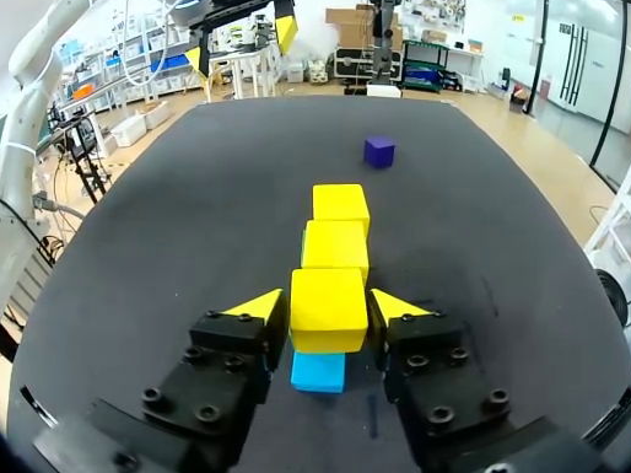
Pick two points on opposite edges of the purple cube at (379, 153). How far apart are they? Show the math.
Real size ≈ 4.2 cm
Edges: (379, 136), (379, 167)
Size in the image = 167 - 136 = 31 px
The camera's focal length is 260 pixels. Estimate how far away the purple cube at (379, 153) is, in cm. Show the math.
Depth = focal length · real size / size in the image = 260 · 4.2 / 31 = 35.2 cm
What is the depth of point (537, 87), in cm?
299.6
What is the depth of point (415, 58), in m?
3.530
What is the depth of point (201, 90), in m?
3.534
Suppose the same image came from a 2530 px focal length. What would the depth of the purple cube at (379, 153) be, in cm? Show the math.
Depth = focal length · real size / size in the image = 2530 · 4.2 / 31 = 342.8 cm
